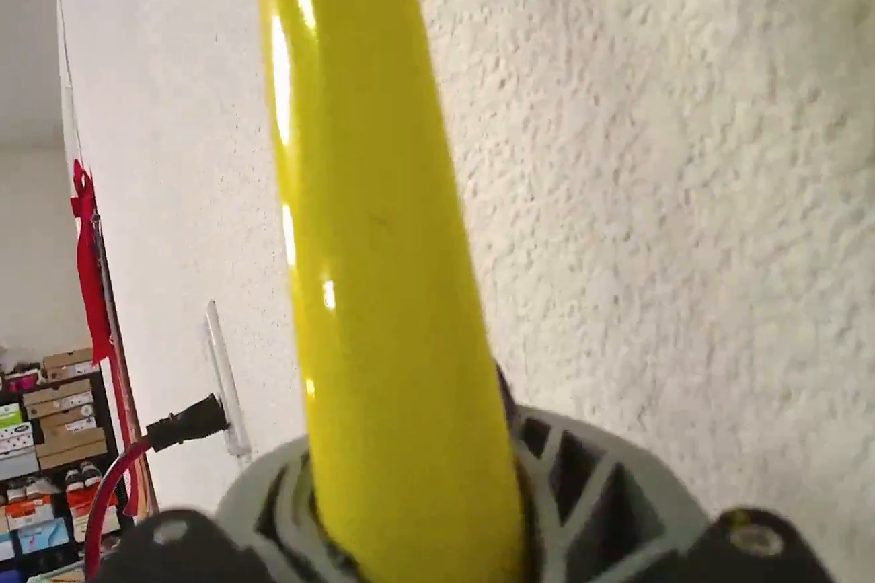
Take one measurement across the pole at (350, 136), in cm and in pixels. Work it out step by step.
Physical size ≈ 2.2 cm
Edge pixels: (275, 152), (443, 118)
Apparent size = sqrt((443 - 275)^2 + (152 - 118)^2) = 171 px
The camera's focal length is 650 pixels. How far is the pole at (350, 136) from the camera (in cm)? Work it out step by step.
Distance = focal length * physical size / apparent size = 650 * 2.2 / 171 = 8.4 cm
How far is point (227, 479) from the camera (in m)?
0.55
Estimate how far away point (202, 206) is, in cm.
47.9
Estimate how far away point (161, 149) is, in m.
0.61
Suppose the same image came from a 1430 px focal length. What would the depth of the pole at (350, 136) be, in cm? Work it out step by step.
Distance = focal length * physical size / apparent size = 1430 * 2.2 / 171 = 18.4 cm
